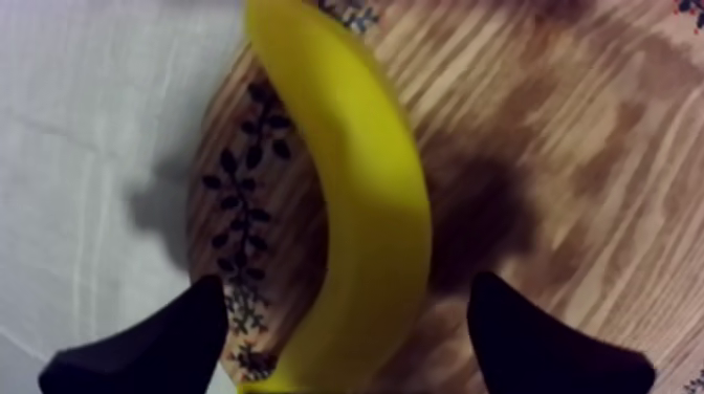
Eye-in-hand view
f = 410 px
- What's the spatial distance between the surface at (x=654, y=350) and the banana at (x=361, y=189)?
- 18.6 centimetres
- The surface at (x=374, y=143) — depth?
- 10.5 centimetres
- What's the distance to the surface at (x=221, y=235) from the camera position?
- 14.6 centimetres
